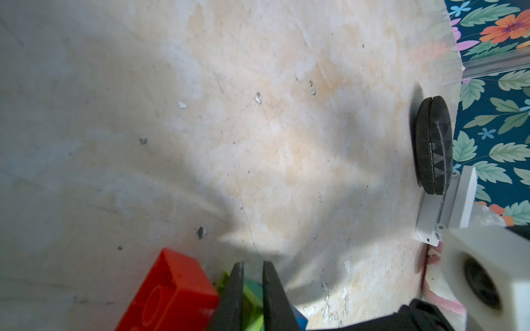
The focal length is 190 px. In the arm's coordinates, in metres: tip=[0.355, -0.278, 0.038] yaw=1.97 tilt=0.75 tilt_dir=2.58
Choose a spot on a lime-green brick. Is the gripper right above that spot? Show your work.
Lime-green brick: pixel (252, 312)
Where the gripper would land: (234, 252)
Gap right in the picture: about -0.021 m, after correcting for the viewing angle (in raw pixels, the point is right of the landing spot)
Gap up in the picture: about 0.005 m, after correcting for the viewing angle (in raw pixels, the point is below the landing spot)
Picture right, in the arm's axes = (cos(yaw), sin(yaw)) = (cos(1.97), sin(1.97)) = (-0.389, 0.921)
Picture up, in the arm's axes = (-sin(yaw), cos(yaw)) = (-0.921, -0.389)
Move = gap right * picture right + gap up * picture up = -0.021 * (-0.389, 0.921) + 0.005 * (-0.921, -0.389) = (0.004, -0.021) m
New position = tip + move = (0.355, -0.278) + (0.004, -0.021) = (0.359, -0.299) m
Distance to move = sqrt(0.004^2 + (-0.021)^2) = 0.021 m
Lined up (within 0.02 m)? 0.021 >= 0.02, so no
